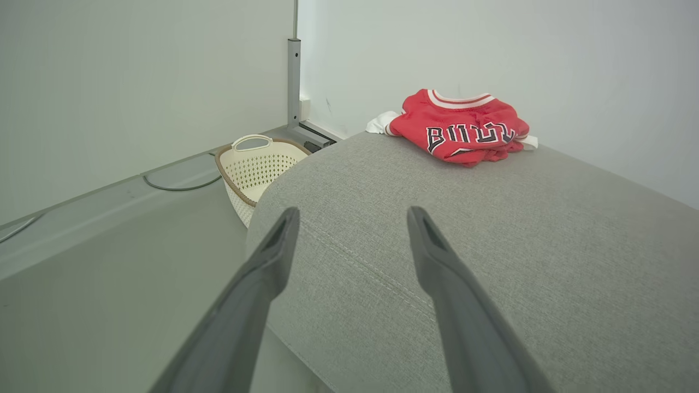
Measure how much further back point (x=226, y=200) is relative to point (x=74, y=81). ~26.6 cm
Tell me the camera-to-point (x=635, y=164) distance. ~56.7 cm
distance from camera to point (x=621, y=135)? ~56.4 cm
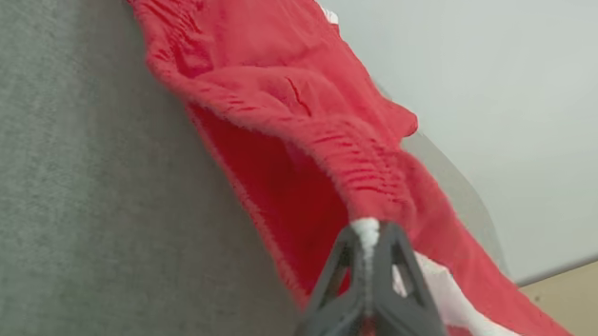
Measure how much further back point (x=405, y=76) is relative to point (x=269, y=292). ~47.8 cm
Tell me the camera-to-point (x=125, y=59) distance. ~20.1 cm
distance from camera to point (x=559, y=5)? ~61.3 cm
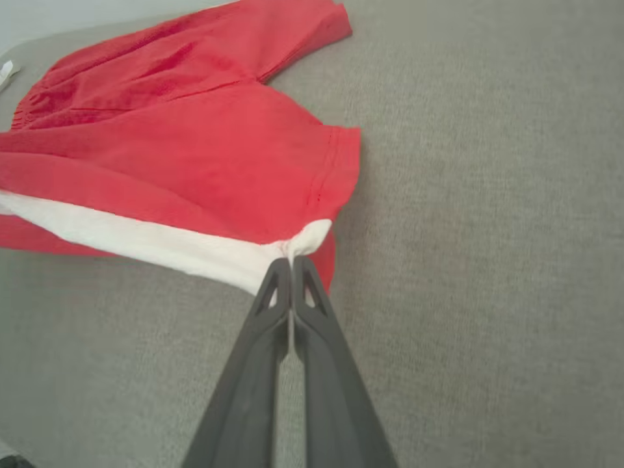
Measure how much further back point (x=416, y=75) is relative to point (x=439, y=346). ~8.2 cm
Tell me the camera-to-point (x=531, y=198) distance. ~17.5 cm
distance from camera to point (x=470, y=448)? ~13.4 cm
